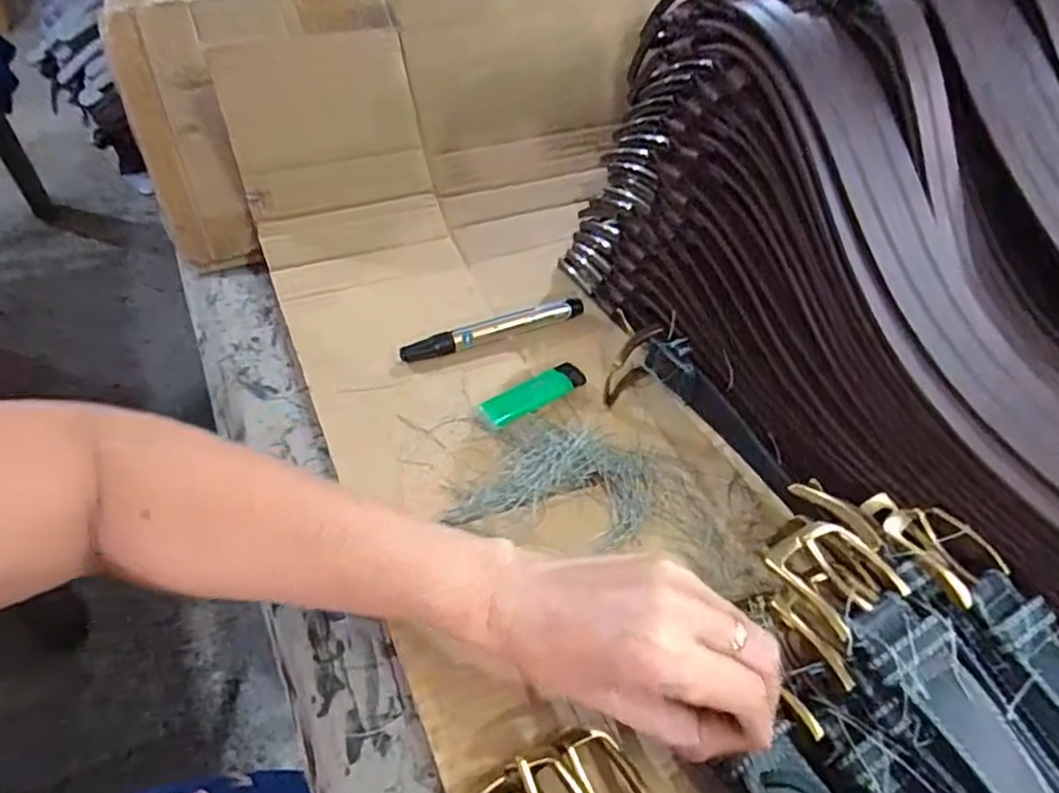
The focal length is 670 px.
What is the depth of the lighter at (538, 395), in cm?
46.0
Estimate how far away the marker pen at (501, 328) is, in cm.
49.7
